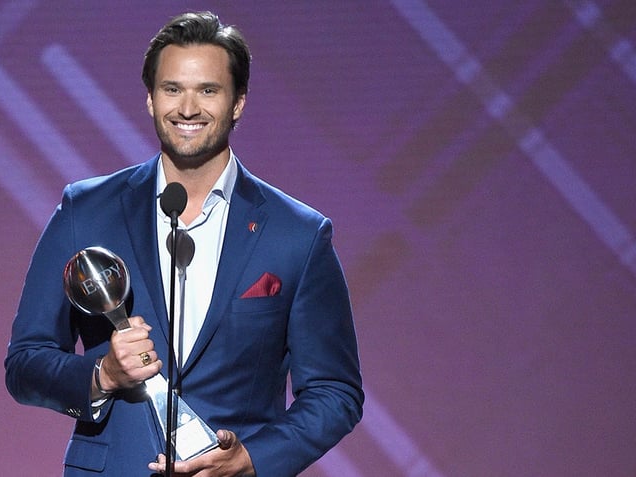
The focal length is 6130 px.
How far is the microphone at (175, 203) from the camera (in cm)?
880.3
